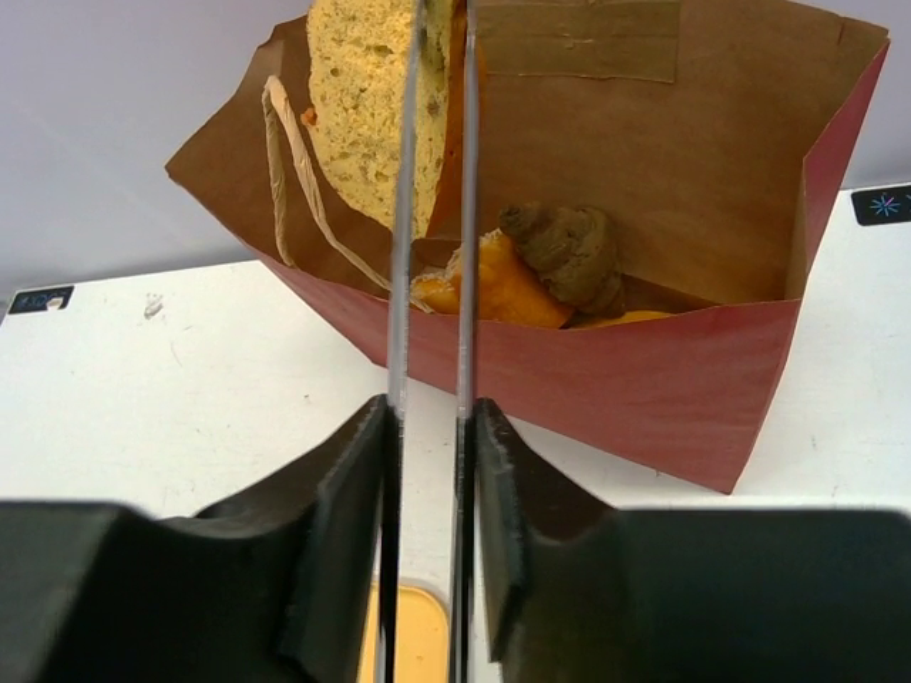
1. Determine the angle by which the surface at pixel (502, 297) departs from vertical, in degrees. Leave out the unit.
34
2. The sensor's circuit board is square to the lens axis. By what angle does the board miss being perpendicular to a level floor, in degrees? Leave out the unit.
58
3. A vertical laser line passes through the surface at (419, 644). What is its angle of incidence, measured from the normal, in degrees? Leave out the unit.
1
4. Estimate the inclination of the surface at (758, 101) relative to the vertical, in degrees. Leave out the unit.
4
